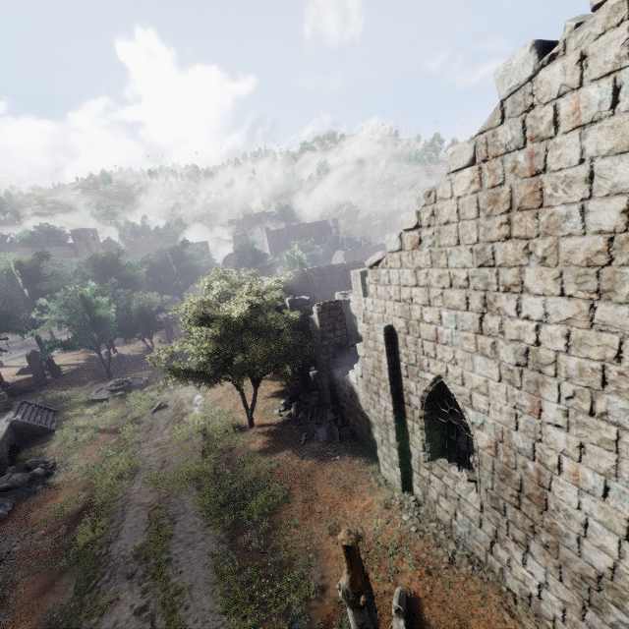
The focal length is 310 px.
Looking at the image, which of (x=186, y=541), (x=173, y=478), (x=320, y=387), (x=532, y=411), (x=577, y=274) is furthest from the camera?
(x=320, y=387)

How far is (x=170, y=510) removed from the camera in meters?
11.7

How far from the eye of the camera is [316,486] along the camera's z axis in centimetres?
1177

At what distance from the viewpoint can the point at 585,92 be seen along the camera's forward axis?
411cm

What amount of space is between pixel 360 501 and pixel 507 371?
7241 millimetres

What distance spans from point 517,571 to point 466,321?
5.81 m

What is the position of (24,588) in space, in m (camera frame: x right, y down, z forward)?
(-8.90, 8.39, 9.64)

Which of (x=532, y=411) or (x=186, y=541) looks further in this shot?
(x=186, y=541)

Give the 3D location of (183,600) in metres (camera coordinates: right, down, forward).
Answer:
(-3.49, 7.63, 8.38)

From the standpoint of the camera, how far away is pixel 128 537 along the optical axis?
1080 centimetres

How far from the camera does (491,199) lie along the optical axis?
5676mm

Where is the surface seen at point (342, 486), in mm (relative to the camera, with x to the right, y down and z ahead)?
(1021, 6286, 11461)

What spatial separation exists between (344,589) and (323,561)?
4386 mm

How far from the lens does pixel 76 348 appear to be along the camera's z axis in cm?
2766

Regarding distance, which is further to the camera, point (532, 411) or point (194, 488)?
point (194, 488)

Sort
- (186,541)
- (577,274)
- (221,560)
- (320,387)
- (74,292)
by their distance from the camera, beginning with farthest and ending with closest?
(74,292) > (320,387) > (186,541) > (221,560) > (577,274)

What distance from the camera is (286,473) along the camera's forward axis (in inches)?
502

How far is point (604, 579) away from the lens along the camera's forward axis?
17.5ft

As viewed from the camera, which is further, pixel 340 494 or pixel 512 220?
pixel 340 494

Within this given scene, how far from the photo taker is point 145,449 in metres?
16.4

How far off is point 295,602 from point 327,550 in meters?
1.62

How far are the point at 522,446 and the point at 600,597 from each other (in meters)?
2.54

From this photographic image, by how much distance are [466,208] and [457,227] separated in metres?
0.42
